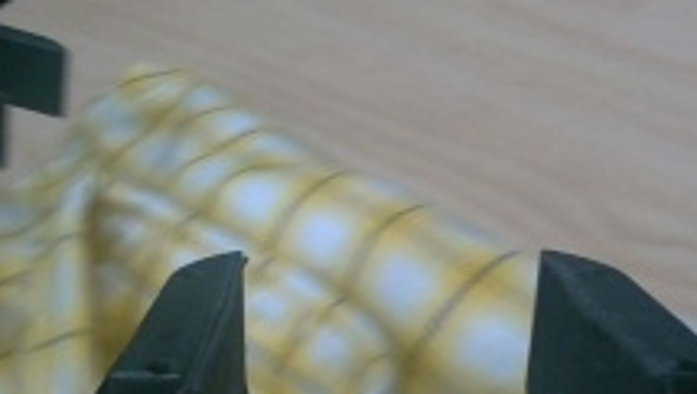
Prompt: Give me the range from the camera to point (99, 73). Answer in cm. Number only.
Response: 39.3

Prompt: At what distance from the camera does point (102, 275) appear (cm)? Number only.
Response: 26.9

Prompt: Guess how far point (141, 118) is from the lens. Answer in cm. Number only.
Response: 30.2

Prompt: Estimate the distance from the camera to point (60, 255). Answer in cm. Number only.
Response: 27.8

Prompt: Verify: point (141, 37) has smaller depth from the camera than point (99, 255). True or false?
Response: False.

Prompt: What's the camera depth reading for point (412, 122) (cm)? Number only.
Response: 29.2

Prompt: what is distance between point (141, 37) and point (102, 275)
Answer in cm. Number only.
Response: 18.6

